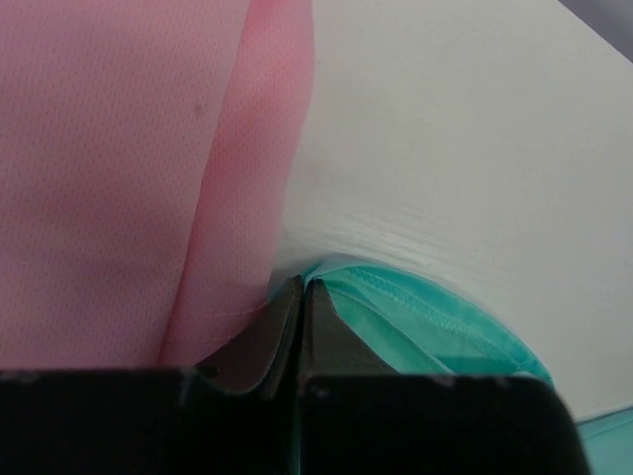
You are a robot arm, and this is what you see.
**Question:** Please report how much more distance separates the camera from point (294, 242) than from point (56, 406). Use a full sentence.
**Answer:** From the camera, point (294, 242) is more distant than point (56, 406) by 12.4 cm.

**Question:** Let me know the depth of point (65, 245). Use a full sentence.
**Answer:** The distance from the camera to point (65, 245) is 10.4 cm.

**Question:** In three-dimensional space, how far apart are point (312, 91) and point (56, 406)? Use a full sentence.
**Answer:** The 3D distance between point (312, 91) and point (56, 406) comes to 13.7 cm.

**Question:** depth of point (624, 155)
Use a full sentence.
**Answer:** Looking through the camera, point (624, 155) is about 24.6 cm away.

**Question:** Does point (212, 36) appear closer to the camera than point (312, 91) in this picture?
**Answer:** Yes.

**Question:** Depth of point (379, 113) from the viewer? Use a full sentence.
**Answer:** The depth of point (379, 113) is 16.6 cm.

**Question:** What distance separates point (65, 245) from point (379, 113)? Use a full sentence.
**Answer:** Between point (65, 245) and point (379, 113), the distance is 11.5 cm.

